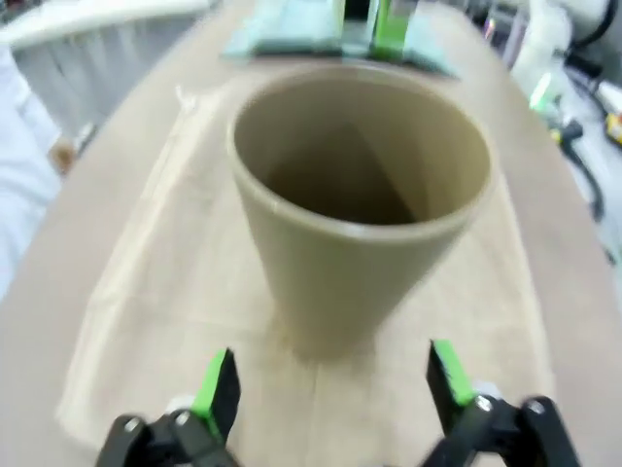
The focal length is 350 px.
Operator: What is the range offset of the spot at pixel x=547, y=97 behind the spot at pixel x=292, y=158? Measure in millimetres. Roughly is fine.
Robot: By about 534 millimeters.
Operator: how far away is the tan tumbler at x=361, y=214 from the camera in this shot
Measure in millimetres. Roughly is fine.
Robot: 181 millimeters.
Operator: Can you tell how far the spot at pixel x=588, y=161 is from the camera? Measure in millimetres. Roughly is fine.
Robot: Maybe 619 millimeters.
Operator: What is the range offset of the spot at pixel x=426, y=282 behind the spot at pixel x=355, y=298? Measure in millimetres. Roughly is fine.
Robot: 140 millimeters behind.
